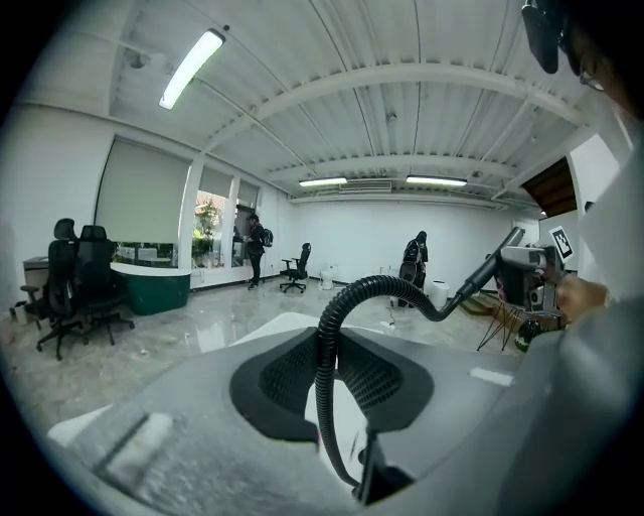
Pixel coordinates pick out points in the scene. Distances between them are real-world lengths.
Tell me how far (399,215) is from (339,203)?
5.542ft

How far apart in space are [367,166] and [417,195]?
1526 mm

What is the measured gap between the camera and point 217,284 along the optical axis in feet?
9.340

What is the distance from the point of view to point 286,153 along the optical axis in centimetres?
260.9

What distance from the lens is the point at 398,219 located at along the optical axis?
3618mm

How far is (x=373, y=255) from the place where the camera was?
12.735 feet

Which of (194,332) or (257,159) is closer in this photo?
(194,332)

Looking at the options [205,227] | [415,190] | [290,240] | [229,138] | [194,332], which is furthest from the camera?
[290,240]

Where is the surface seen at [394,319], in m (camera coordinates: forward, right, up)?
(2.217, 1.177, -1.066)

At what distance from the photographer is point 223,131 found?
67.70 inches

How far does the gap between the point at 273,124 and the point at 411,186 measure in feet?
11.326

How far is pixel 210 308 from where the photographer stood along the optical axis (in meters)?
1.979

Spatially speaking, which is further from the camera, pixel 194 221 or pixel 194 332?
pixel 194 221

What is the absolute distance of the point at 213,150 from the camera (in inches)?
83.84

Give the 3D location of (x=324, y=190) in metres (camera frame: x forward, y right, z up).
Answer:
(4.145, 0.062, 1.809)

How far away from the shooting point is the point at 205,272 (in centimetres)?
260.3

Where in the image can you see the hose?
(325,334)

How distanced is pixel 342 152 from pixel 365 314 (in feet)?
9.526
